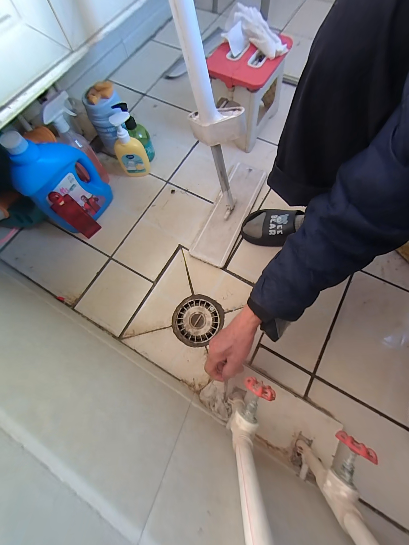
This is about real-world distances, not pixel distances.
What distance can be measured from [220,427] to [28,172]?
63.2 centimetres

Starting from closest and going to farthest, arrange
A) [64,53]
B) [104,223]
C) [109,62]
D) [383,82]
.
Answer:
[383,82], [64,53], [104,223], [109,62]

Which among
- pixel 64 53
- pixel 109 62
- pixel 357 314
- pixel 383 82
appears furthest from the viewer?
pixel 109 62

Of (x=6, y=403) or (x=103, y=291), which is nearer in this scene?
(x=6, y=403)

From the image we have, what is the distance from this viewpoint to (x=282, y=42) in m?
0.53

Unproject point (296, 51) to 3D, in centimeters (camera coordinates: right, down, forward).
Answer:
(36.5, -87.7, 81.0)

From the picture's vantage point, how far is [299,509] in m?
0.26

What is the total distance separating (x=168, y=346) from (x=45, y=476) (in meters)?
0.39

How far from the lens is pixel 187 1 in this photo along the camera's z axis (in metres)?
0.27

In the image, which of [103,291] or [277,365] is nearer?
[277,365]

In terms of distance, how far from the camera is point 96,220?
60.9 cm

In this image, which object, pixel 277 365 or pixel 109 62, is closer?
pixel 277 365

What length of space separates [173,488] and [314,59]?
43.5 centimetres

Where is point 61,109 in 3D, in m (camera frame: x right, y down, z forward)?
(-0.331, -0.379, 0.473)

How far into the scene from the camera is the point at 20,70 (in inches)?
11.59

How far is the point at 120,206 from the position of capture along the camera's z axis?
630mm

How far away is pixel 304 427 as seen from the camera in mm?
413

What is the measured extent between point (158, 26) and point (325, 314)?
1181 mm

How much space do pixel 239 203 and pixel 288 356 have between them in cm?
43.6

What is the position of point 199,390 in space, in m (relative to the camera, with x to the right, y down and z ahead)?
(-0.013, 0.275, 0.474)

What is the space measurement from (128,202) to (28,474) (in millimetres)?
632

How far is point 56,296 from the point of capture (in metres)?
0.56

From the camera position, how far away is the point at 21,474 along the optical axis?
12.1cm
